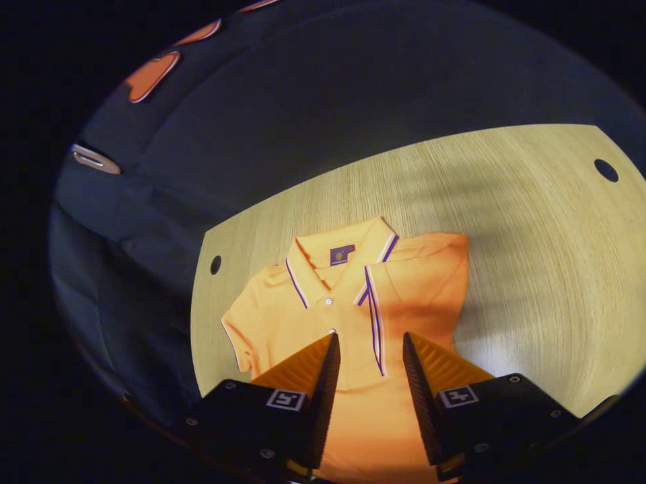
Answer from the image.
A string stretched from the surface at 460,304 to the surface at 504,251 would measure 3.3 in.
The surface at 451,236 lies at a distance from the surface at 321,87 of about 10.4 in.
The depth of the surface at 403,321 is 7.8 in.
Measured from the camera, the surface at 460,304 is 6.9 in away.
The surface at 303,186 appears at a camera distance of 16.0 in.
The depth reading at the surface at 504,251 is 6.8 in.
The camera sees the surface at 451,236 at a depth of 8.1 in.
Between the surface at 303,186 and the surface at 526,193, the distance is 14.7 in.
